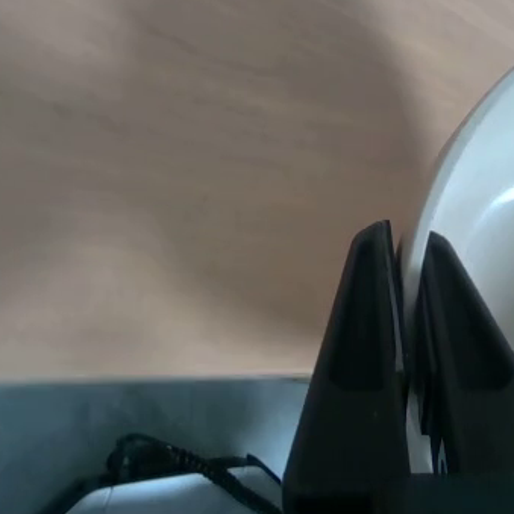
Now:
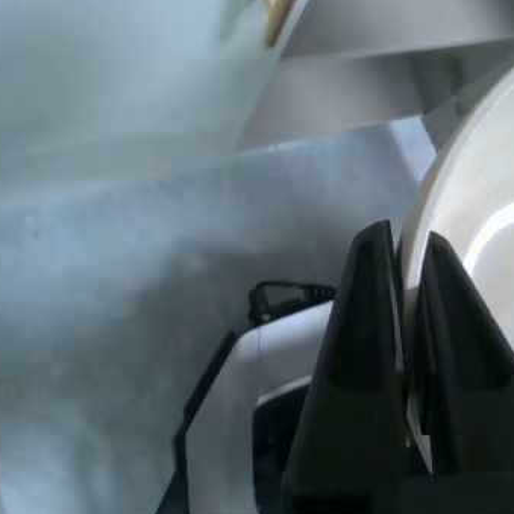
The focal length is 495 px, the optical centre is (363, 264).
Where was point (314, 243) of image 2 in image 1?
[196, 416]
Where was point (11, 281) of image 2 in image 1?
out of view
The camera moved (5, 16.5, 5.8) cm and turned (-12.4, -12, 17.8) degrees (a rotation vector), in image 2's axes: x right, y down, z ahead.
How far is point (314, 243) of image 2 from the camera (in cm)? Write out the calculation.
Match in image 1: (196, 416)
Lens distortion: small
Corrected for the turn = (196, 416) rotated by (12.4, 12, -17.8) degrees = (343, 327)
Parallax in y = 327 - 243 = 84 px
Pixels from centre = 327 - 264 = 63 px
Depth = (focal length · move down - pixels from centre · move ahead) / parallax = (495 · 16.5 - 63 · 5.8) / 84 = (8167.5 - 365.4) / 84 = 7802.1 / 84 = 92.9 cm
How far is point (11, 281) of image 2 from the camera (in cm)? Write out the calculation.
Match in image 1: out of view, so can't triangulate
Depth ≈ 73.2 cm
